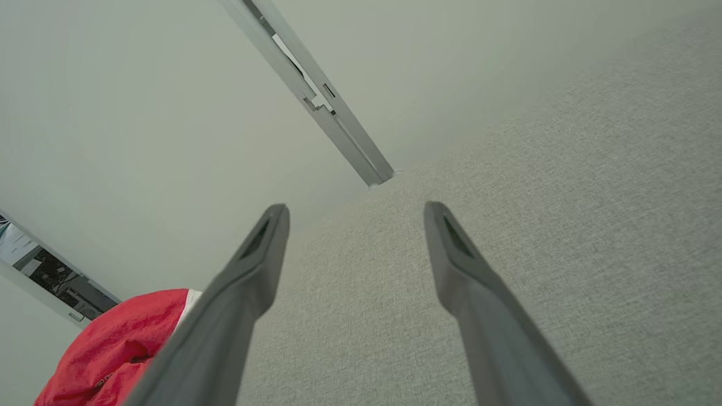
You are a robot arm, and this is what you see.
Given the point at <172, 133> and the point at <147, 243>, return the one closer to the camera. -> point at <172, 133>
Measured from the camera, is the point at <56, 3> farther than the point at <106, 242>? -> no
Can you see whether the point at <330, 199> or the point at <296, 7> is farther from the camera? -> point at <330, 199>
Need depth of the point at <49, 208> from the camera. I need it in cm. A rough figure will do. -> 94
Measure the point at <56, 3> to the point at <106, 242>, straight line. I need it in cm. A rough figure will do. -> 66
